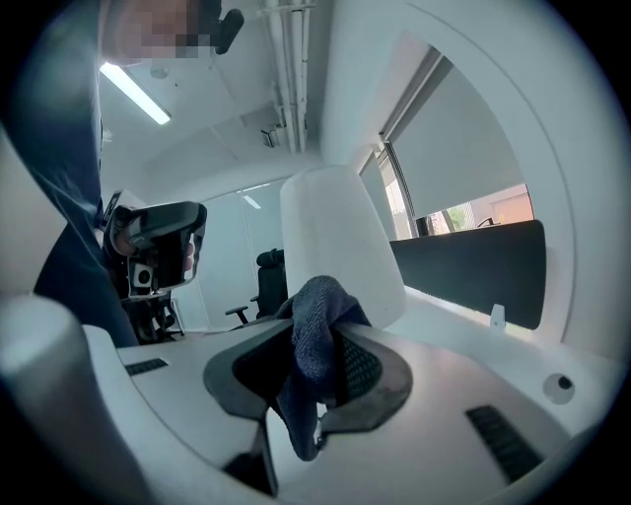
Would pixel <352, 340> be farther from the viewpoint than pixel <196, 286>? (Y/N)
N.
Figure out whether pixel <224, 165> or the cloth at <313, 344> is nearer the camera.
Looks like the cloth at <313, 344>.
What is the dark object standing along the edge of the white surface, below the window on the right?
It is a dark, flat divider panel with rounded corners.
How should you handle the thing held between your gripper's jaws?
Keep a firm pinch so the soft fabric doesn't slip.
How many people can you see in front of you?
One person
